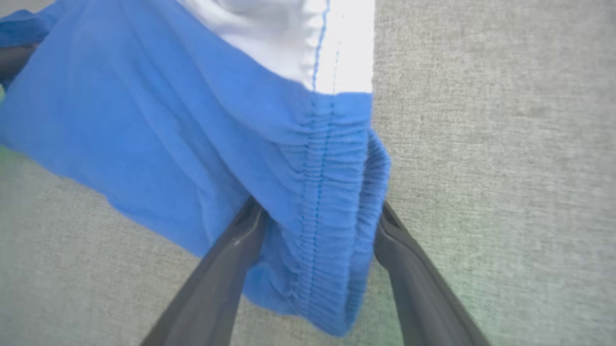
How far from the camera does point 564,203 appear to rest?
0.083 meters

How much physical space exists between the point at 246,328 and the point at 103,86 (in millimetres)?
146

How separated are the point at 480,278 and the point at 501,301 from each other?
0.010 meters

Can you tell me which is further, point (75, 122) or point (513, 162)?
point (75, 122)

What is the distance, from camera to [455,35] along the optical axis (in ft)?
0.349

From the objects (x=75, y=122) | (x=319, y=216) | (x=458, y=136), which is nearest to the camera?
(x=319, y=216)

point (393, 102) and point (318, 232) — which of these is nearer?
point (318, 232)

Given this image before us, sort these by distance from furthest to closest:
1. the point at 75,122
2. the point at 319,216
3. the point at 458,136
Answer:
the point at 75,122
the point at 458,136
the point at 319,216

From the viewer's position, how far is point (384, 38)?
0.114 m

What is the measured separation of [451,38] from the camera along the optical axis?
106 millimetres

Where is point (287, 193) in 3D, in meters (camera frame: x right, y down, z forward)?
(-0.007, 0.007, 0.080)

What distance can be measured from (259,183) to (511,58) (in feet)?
0.387

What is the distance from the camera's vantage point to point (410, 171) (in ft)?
0.319

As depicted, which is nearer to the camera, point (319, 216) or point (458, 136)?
point (319, 216)

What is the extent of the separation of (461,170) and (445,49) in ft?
0.186

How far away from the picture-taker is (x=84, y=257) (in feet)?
0.418

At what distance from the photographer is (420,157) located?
98 mm

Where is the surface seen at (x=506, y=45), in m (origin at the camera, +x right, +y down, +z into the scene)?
(0.087, -0.055, 0.100)

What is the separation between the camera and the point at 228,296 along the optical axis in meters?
0.067

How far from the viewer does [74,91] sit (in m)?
0.133

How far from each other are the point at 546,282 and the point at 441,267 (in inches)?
1.39

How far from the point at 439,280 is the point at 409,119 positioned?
6.5cm

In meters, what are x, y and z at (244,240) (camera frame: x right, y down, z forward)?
(-0.020, 0.022, 0.076)
